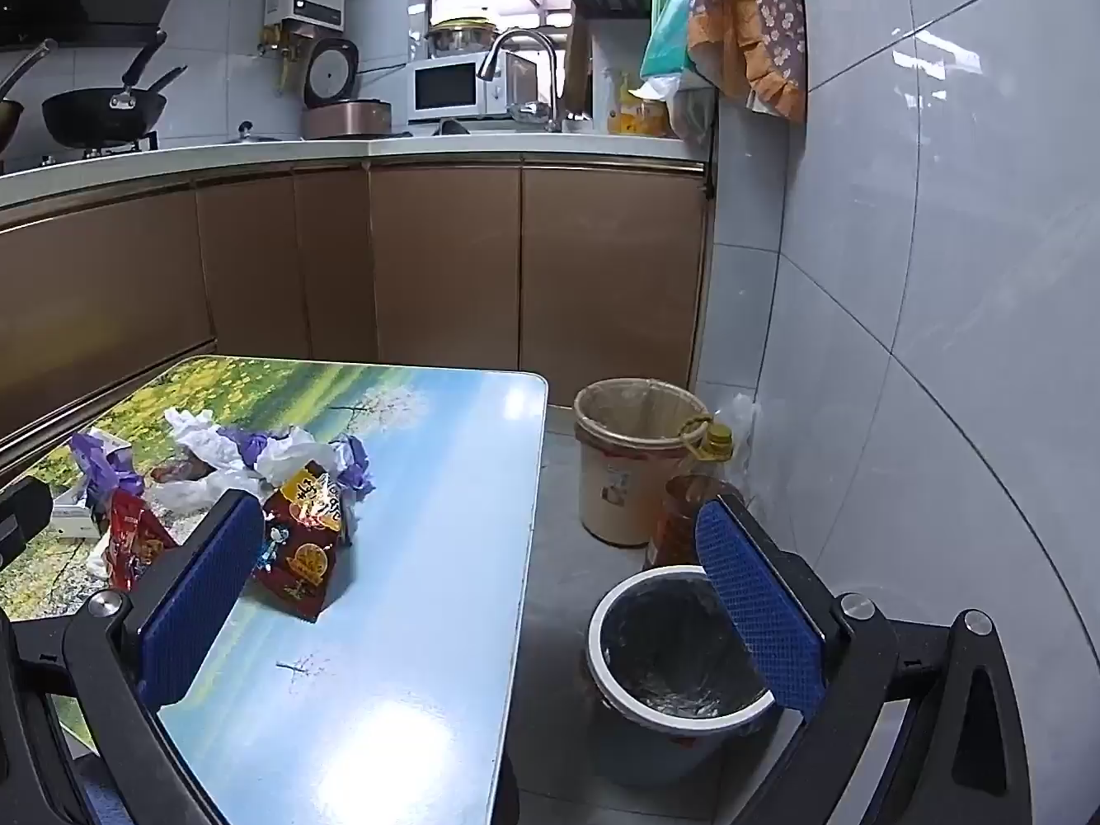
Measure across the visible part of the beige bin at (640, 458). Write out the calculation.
Real size ≈ 34.6 cm
Edge pixels: (583, 524), (658, 380)
Size in the image = √((658 - 583)² + (524 - 380)²) = 162 px
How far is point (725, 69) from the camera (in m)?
0.736
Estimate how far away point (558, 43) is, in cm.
160.2
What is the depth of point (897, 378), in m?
0.339
